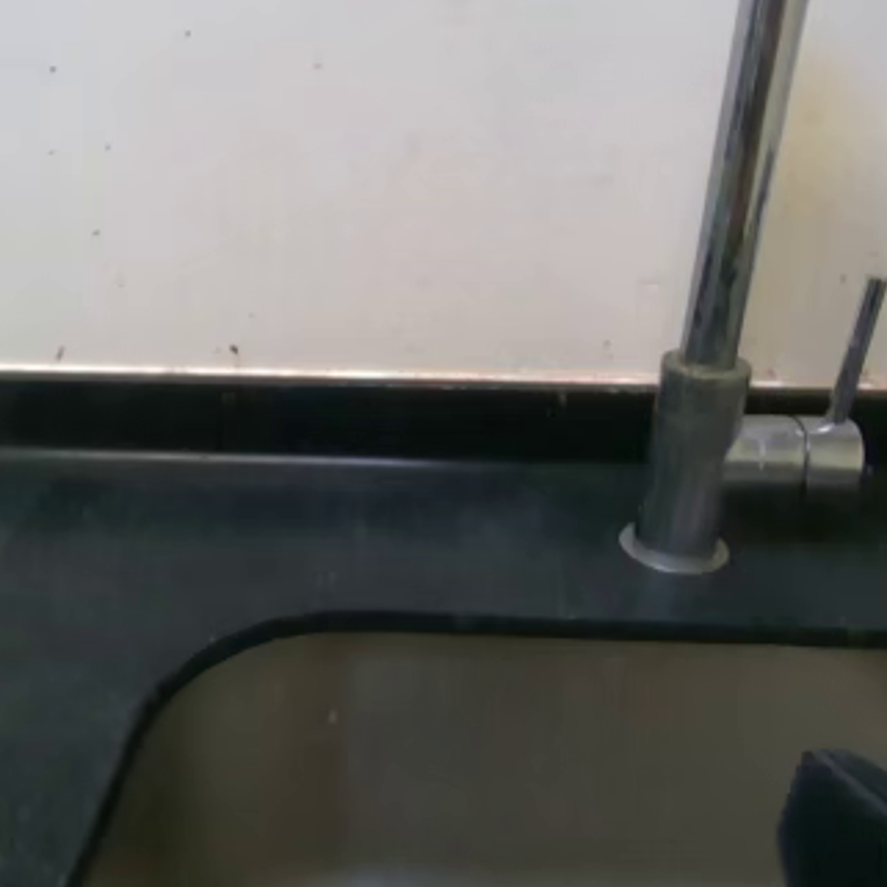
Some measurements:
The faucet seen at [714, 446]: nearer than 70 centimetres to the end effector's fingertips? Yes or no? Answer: Yes
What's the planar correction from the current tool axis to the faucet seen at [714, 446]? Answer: Right 16.8 centimetres, then down 12.0 centimetres
